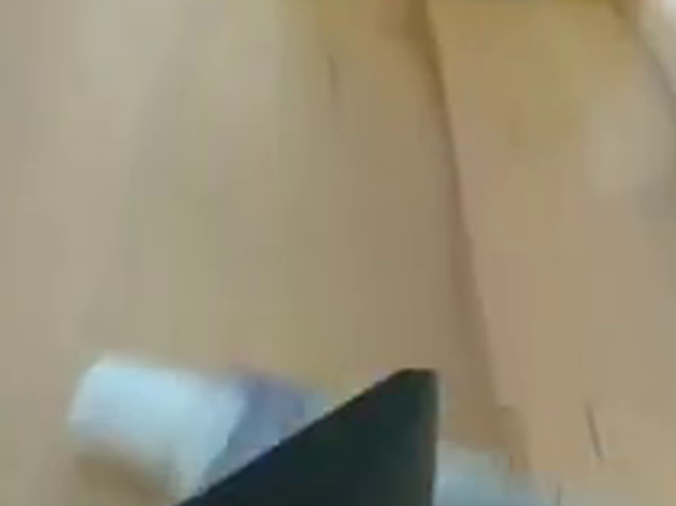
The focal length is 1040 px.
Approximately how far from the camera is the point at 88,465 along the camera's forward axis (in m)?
0.192

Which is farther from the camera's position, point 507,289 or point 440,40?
point 440,40

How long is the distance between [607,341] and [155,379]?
0.329 feet

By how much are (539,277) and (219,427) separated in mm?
93

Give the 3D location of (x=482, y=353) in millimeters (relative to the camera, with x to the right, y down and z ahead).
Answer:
(32, 22, 226)

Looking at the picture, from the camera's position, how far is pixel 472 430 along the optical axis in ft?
0.691

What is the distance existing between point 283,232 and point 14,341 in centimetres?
6.1

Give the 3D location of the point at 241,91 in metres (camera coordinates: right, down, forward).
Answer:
(-0.023, -0.041, 0.277)

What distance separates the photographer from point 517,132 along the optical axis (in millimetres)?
288

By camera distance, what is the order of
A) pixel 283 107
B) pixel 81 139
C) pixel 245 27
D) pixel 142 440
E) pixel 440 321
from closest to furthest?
pixel 142 440, pixel 440 321, pixel 81 139, pixel 283 107, pixel 245 27

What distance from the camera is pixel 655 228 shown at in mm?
269

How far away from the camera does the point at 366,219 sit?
25.1 cm

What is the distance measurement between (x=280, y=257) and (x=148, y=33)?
0.085 m

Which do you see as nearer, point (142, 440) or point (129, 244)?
point (142, 440)

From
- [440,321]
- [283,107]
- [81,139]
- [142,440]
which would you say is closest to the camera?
[142,440]

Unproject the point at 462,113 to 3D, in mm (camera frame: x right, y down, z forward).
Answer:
(35, -39, 289)

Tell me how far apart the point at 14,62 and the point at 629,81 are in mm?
175

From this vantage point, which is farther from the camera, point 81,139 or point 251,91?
point 251,91

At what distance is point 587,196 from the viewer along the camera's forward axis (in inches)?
10.78

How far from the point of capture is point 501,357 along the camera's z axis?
0.744ft

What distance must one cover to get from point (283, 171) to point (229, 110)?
0.024m

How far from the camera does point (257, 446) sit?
185mm

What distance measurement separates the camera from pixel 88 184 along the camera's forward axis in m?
0.242
